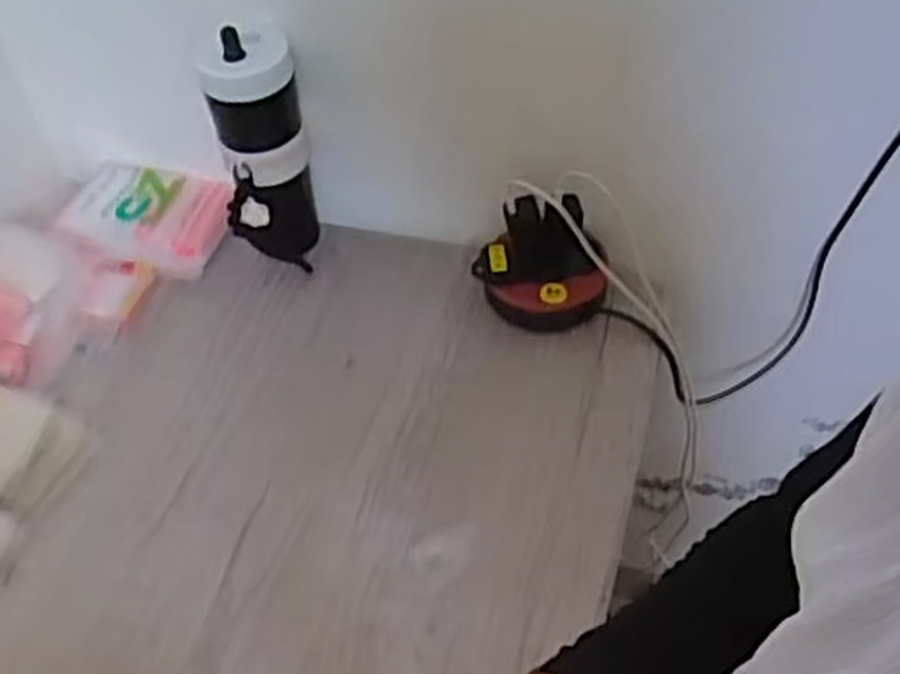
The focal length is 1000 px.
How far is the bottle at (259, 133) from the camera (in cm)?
96.7
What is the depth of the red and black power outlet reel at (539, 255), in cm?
94.3
